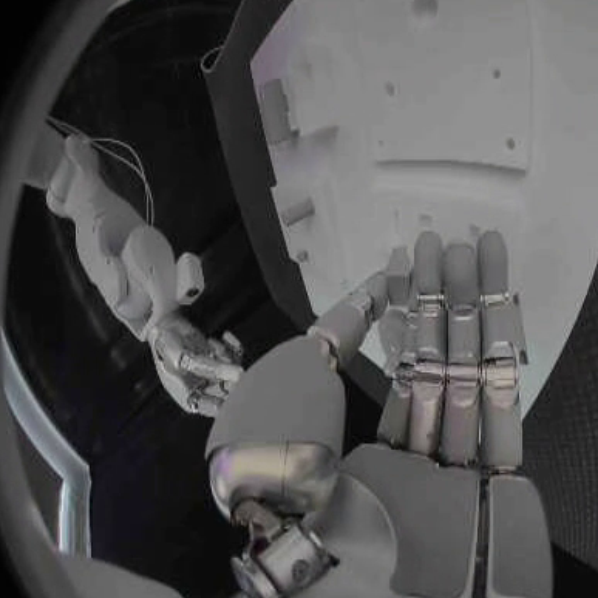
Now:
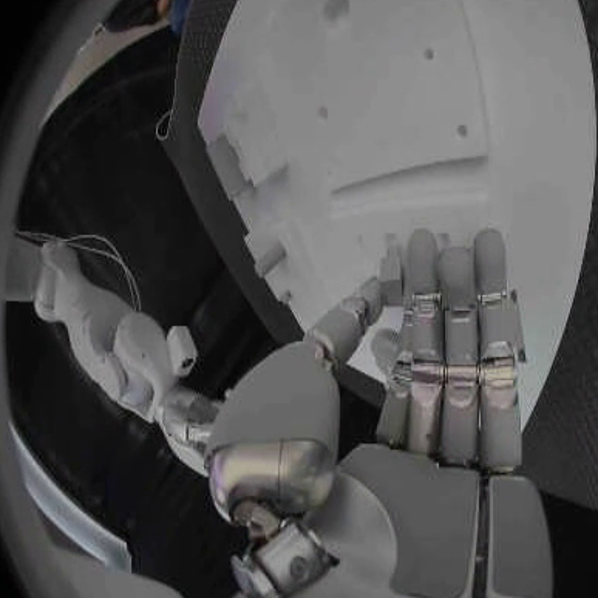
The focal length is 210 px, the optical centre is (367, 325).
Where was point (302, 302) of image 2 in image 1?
[317, 266]
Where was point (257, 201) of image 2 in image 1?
[296, 153]
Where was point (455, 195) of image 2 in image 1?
[492, 197]
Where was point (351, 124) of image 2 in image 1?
[414, 107]
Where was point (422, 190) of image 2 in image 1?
[464, 185]
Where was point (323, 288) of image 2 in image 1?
[344, 255]
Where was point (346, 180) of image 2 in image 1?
[396, 155]
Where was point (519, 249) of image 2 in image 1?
[538, 261]
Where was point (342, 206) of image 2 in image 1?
[384, 179]
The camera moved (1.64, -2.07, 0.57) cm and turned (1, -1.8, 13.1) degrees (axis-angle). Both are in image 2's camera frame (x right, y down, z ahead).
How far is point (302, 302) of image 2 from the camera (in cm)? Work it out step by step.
In image 1: (317, 266)
Lens distortion: too large to triangulate
Depth ≈ 28.3 cm
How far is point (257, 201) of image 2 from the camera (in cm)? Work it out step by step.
In image 1: (296, 153)
Lens distortion: too large to triangulate
Depth ≈ 22.0 cm
